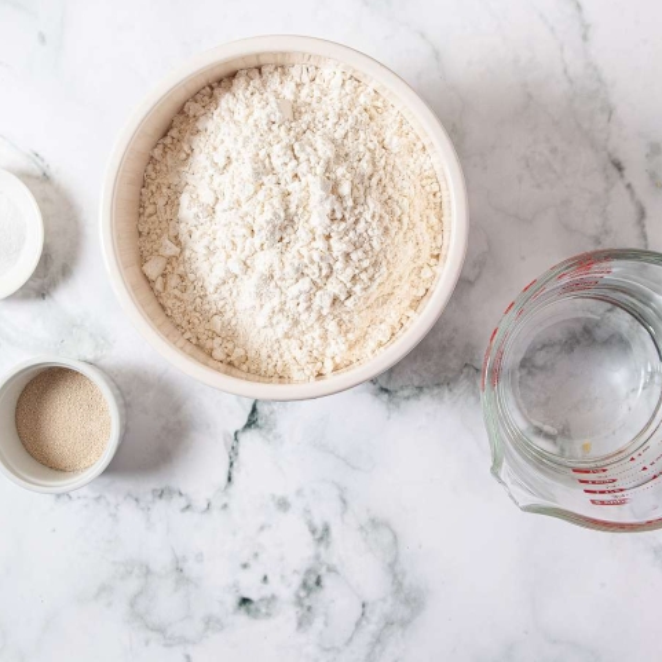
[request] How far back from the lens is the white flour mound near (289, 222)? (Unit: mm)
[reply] From the lens, the white flour mound near (289, 222) is about 414mm away.
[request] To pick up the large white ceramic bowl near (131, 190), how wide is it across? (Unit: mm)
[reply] Measured across, the large white ceramic bowl near (131, 190) comes to 162mm.
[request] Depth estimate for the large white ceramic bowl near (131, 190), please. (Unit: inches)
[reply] Relative to the camera, the large white ceramic bowl near (131, 190) sits at a depth of 17.0in.
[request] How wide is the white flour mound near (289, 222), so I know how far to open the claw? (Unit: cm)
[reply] The real width of the white flour mound near (289, 222) is roughly 14.1cm.
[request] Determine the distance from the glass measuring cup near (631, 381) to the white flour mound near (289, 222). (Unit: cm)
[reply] The distance separating the glass measuring cup near (631, 381) and the white flour mound near (289, 222) is roughly 19.6cm.
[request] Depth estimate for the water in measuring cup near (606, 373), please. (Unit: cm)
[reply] From the lens, the water in measuring cup near (606, 373) is about 47.7cm away.
